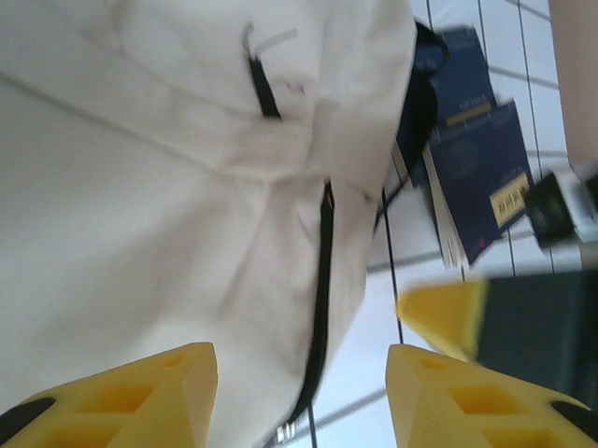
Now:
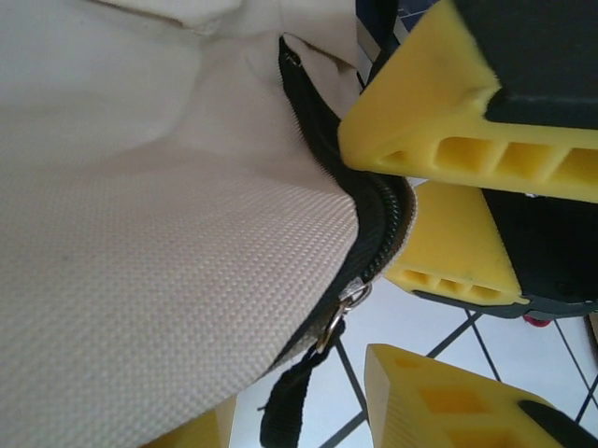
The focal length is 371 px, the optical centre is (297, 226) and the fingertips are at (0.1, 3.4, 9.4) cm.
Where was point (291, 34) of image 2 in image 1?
[336, 177]
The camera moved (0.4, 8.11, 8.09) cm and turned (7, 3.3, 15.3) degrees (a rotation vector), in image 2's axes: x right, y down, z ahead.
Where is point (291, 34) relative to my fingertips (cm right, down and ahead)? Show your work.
Match in image 1: (336, 177)
Lens distortion: small
With the camera's turn undone = (336, 177) rotated by (-7, -3.3, -15.3) degrees = (306, 217)
Disparity in y = 217 − 34 = 183 px
Pixels from centre = 217 − 226 = -9 px
Depth = (focal length × move down − pixels from centre × move ahead) / disparity = (371 × 8.11 − (-9) × 8.09) / 183 = (3008.81 − (-72.81)) / 183 = 3081.62 / 183 = 16.8 cm
Right of the camera = (x − centre x) × depth / focal length = (291 − 297) × 16.8 / 371 = -0.3 cm
Down from the camera = (y − centre y) × depth / focal length = (34 − 226) × 16.8 / 371 = -8.7 cm
Offset = (right, down, depth) − fingertips = (-0.3, -8.7, 16.8) − (0.1, 3.4, 9.4) = (-0.4, -12.1, 7.4) cm
Between the fingers? no
